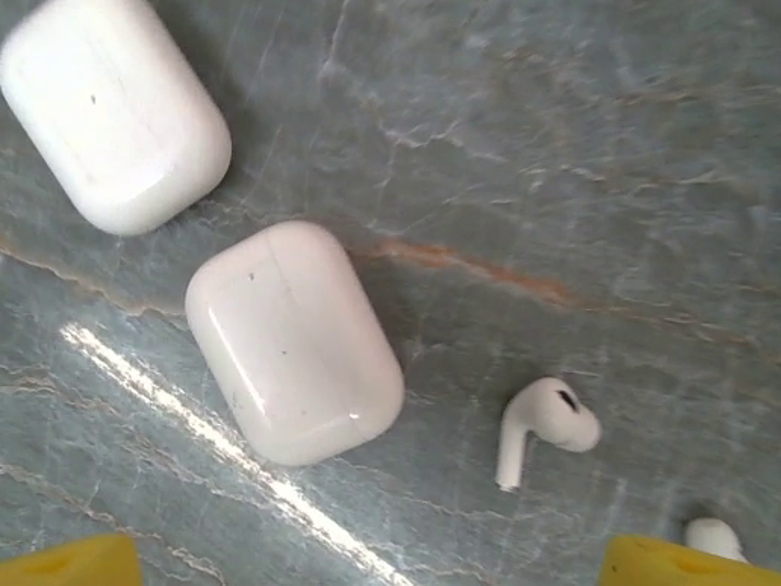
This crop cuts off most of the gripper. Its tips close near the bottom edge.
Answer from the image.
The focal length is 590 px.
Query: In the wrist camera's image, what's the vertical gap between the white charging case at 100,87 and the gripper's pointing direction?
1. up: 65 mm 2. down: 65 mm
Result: 1. up: 65 mm
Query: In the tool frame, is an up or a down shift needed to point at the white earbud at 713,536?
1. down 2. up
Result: 1. down
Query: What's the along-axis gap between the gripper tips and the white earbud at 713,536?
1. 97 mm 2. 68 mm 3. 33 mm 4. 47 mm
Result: 4. 47 mm
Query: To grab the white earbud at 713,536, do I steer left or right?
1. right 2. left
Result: 1. right
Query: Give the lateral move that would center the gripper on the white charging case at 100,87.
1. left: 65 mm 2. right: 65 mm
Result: 1. left: 65 mm
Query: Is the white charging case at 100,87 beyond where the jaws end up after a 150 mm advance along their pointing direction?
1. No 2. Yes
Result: 1. No
